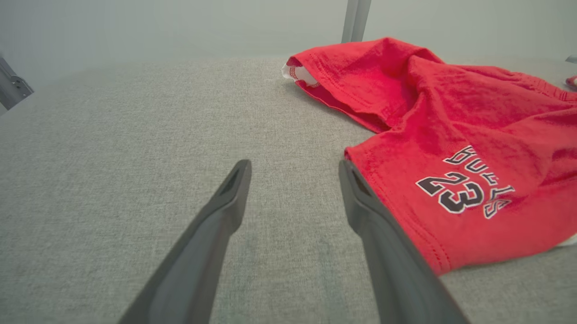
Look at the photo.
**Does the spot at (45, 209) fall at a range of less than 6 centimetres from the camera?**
No

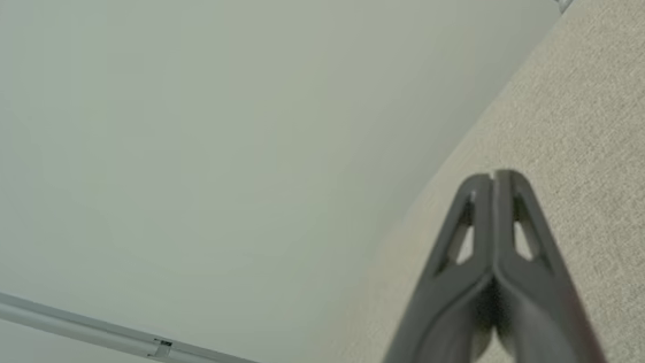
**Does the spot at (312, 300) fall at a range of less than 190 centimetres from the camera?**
Yes

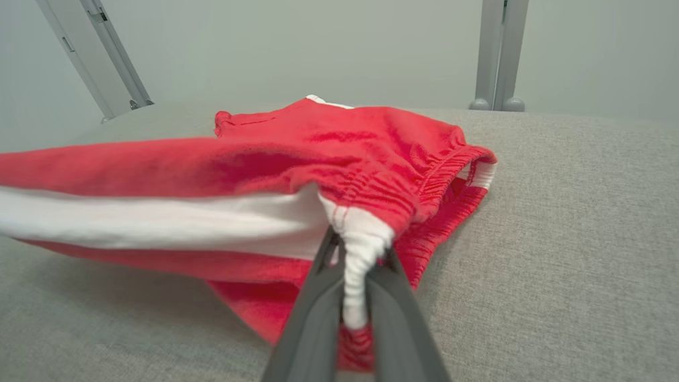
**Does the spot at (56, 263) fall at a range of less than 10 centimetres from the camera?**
No

